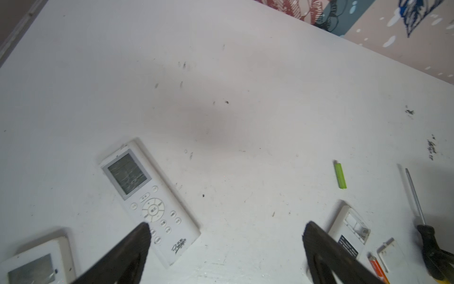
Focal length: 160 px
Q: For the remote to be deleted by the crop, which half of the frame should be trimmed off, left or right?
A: Left.
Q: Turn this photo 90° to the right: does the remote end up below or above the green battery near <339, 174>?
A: Above.
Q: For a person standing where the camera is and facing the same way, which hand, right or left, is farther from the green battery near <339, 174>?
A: Left.
